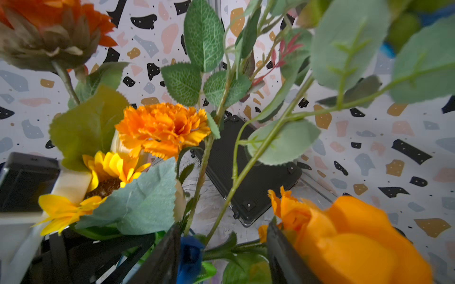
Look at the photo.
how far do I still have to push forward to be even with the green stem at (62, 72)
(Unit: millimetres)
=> 84 millimetres
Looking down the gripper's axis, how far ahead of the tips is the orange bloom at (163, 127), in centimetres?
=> 4.7 centimetres
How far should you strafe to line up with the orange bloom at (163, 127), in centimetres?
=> 4.6 centimetres left
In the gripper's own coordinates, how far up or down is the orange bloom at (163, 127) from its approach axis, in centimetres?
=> 4.3 centimetres up
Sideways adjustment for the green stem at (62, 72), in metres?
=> 0.141 metres left
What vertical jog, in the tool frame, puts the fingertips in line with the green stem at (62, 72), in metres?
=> 0.076 metres up
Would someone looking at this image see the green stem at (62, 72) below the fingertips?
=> no
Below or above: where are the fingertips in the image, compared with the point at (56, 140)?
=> below
